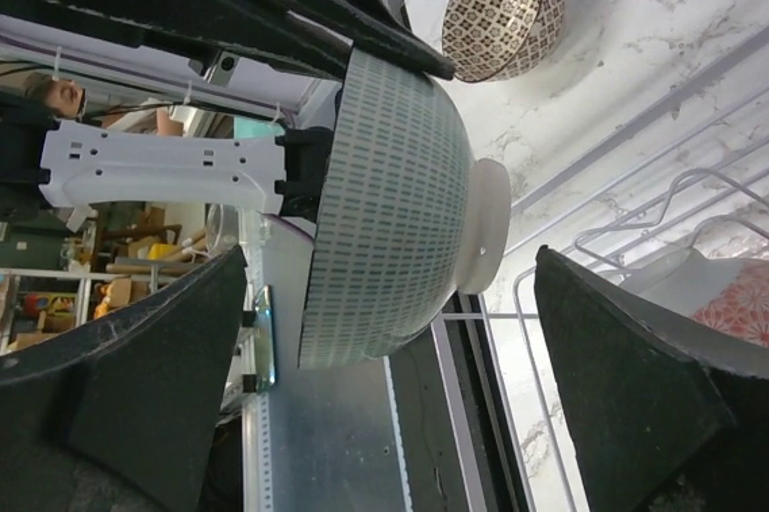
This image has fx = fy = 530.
how much to nudge the hand left or right for the brown patterned bowl at 504,8
A rough figure will do. -> Right by 10 centimetres
How far is the dish rack at 679,184 laterally from where the fingertips are? A rough figure will do. -> Right by 18 centimetres
What's the camera's distance to the dish rack at 679,184? A rough figure will do. -> Approximately 33 centimetres
How deep is the brown patterned bowl at 504,8 relative to the fingertips, in the gripper's pointing direction? A rough figure will do. -> Approximately 34 centimetres
